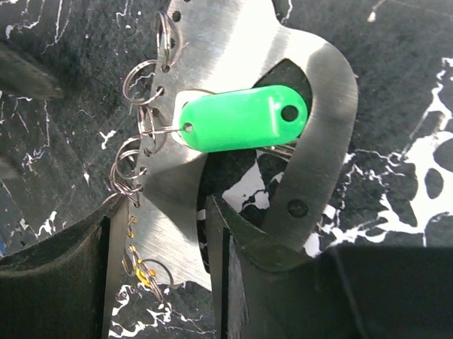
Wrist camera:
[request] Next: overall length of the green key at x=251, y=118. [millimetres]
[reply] Probably 50 millimetres.
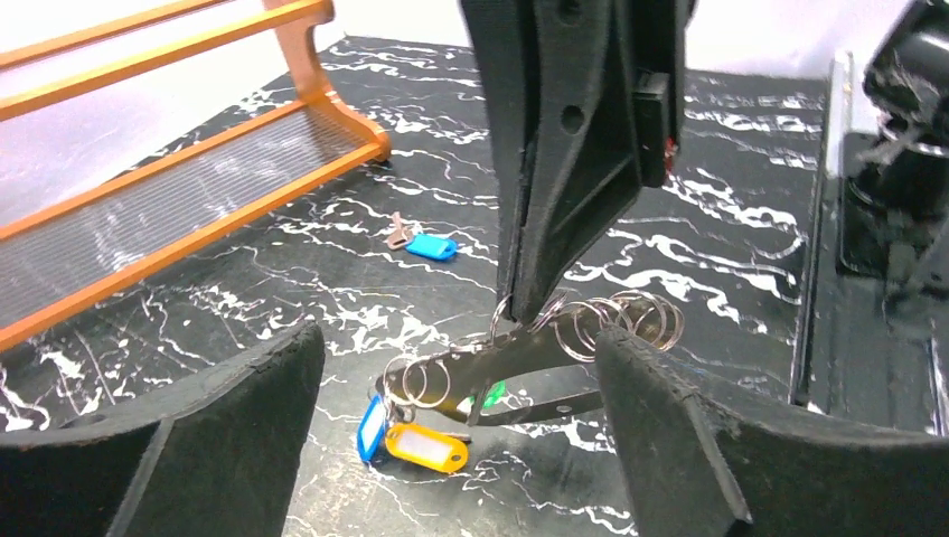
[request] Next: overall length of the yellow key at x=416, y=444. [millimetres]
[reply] Probably 47 millimetres.
